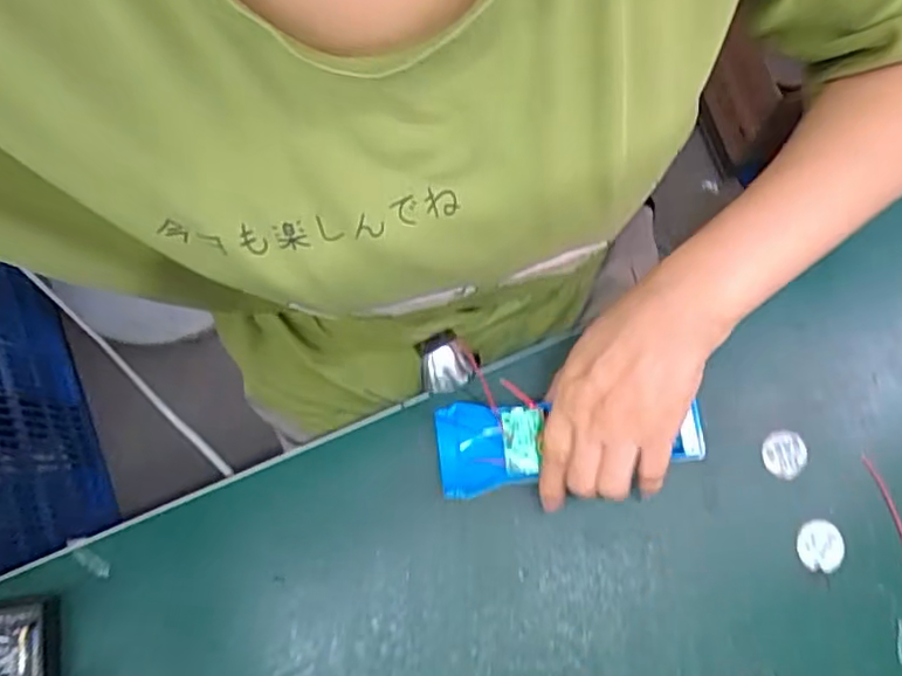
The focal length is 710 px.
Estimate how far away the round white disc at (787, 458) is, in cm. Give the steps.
Edges: (784, 430), (784, 479)
Actual size ≈ 3.1 cm
Size in pixels = 479 − 430 = 49 px
Depth = focal length × actual size ÷ size in pixels = 710 × 3.1 ÷ 49 = 44.9 cm
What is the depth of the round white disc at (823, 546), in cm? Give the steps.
Edges: (820, 518), (820, 573)
Actual size ≈ 3.3 cm
Size in pixels = 573 − 518 = 55 px
Depth = focal length × actual size ÷ size in pixels = 710 × 3.3 ÷ 55 = 42.6 cm
